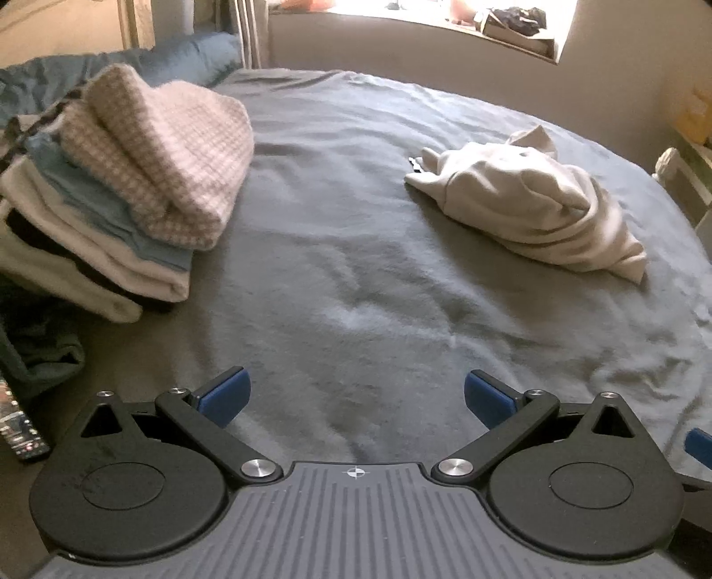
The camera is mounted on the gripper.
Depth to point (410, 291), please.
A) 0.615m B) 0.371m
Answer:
B
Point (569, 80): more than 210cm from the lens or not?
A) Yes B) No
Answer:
B
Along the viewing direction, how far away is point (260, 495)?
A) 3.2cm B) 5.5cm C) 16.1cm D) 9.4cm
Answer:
B
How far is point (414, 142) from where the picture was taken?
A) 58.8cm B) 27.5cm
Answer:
A
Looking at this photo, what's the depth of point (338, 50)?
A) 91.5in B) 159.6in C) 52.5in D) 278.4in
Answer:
C
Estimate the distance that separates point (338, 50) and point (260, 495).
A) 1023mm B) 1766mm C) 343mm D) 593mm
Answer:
B
